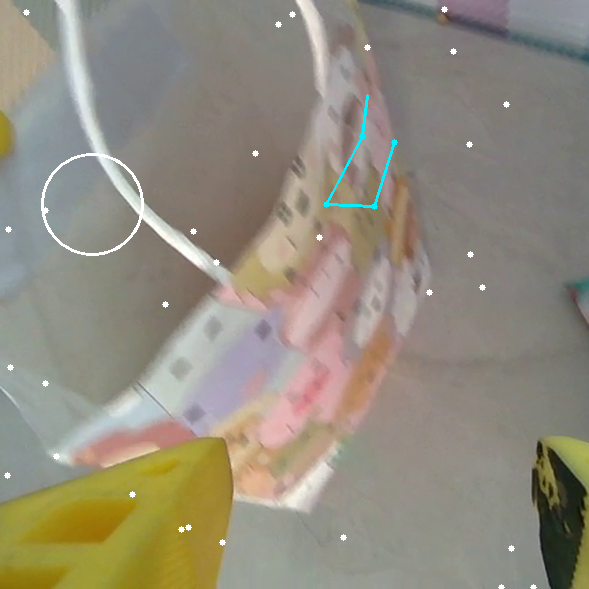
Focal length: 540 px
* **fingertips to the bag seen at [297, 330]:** 0.124 metres
